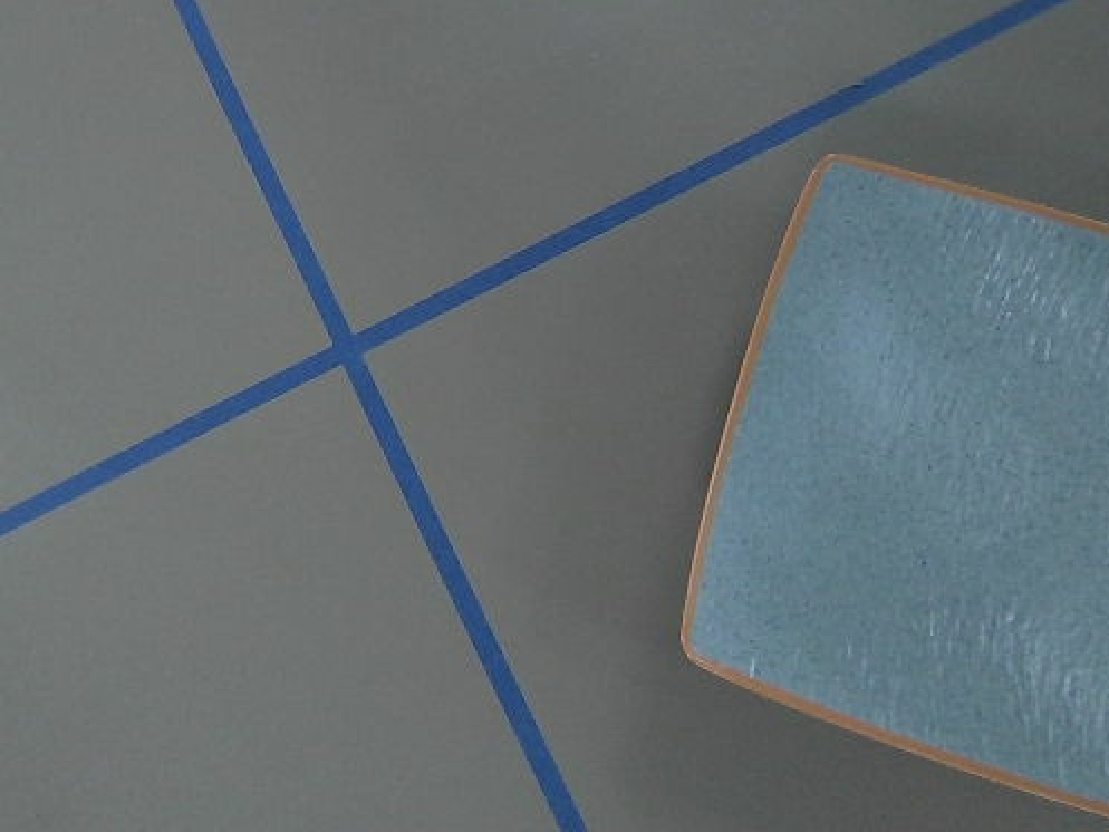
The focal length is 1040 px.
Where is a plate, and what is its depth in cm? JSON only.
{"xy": [940, 473], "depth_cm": 40.0}
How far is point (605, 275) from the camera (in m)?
0.48
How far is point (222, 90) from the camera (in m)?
0.52
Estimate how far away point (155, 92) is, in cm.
51.9
